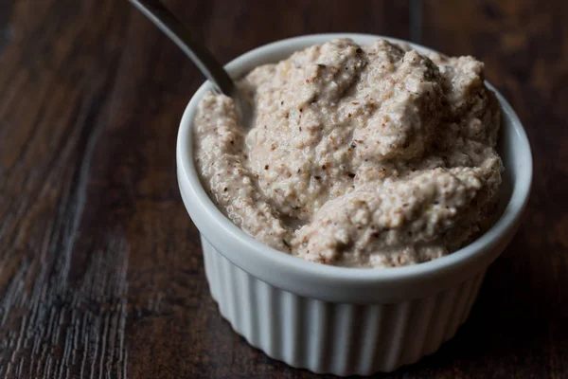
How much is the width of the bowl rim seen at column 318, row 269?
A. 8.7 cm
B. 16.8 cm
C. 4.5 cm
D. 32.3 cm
A
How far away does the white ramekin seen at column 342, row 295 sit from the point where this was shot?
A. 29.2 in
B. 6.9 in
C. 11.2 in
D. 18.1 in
C
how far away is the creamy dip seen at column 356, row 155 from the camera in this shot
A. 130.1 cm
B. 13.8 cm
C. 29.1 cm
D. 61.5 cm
C
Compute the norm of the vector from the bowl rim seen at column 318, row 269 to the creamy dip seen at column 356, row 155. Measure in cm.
3.2 cm
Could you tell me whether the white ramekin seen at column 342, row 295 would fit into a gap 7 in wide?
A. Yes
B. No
A
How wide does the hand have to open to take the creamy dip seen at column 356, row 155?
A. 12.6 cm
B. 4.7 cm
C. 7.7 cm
C
